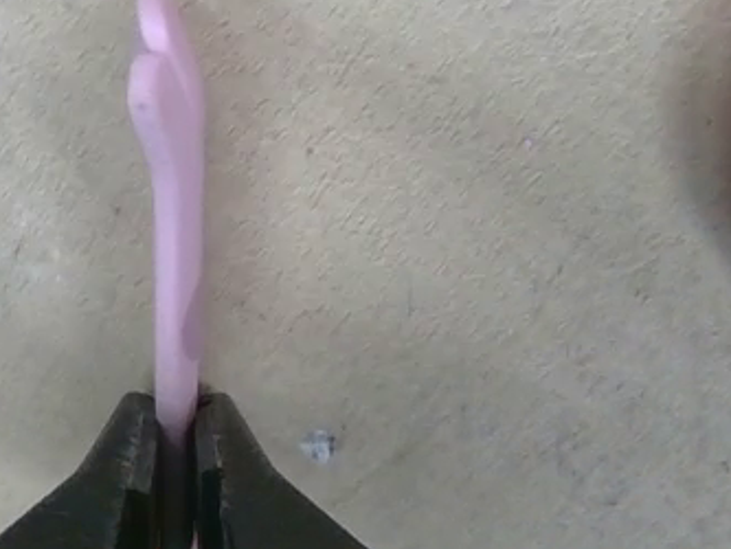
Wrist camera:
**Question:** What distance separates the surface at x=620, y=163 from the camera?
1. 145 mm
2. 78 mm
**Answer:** 1. 145 mm

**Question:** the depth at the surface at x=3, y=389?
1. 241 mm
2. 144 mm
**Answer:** 2. 144 mm

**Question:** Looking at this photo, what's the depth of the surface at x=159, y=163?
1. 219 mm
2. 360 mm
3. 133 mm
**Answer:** 3. 133 mm

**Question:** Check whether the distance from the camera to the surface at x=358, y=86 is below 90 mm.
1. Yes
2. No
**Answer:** 2. No

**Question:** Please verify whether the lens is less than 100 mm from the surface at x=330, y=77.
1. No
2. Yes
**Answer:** 1. No

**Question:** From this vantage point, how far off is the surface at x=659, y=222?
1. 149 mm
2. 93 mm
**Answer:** 1. 149 mm

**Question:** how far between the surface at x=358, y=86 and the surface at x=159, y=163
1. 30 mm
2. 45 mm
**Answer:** 1. 30 mm

